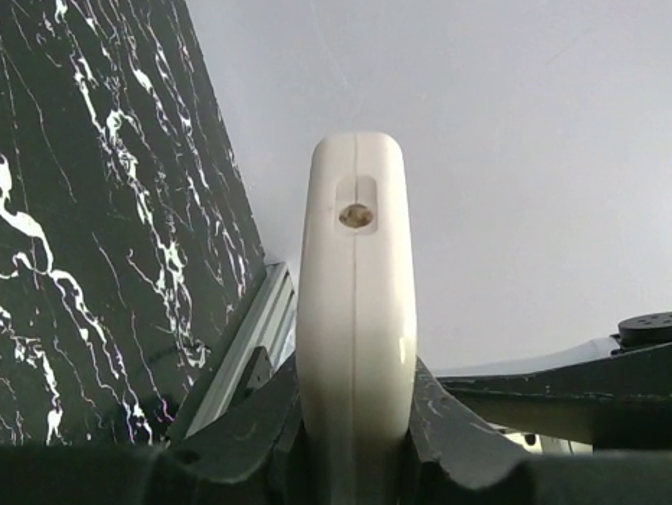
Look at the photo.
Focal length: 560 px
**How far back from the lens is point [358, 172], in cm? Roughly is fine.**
about 9 cm

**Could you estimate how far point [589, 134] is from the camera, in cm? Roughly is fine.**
about 71 cm

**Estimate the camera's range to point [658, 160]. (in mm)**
about 711 mm

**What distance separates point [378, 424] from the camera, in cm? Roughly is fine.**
about 8 cm

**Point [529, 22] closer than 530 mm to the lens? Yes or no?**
no

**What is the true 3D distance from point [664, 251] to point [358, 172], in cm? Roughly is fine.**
about 80 cm

